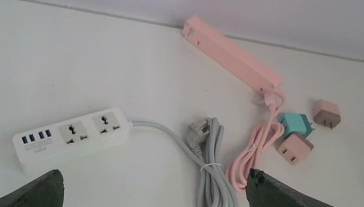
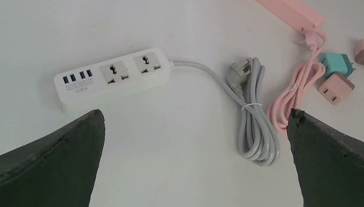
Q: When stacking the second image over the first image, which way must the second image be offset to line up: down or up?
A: Down
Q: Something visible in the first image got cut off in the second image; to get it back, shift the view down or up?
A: Up
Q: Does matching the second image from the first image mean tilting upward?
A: No
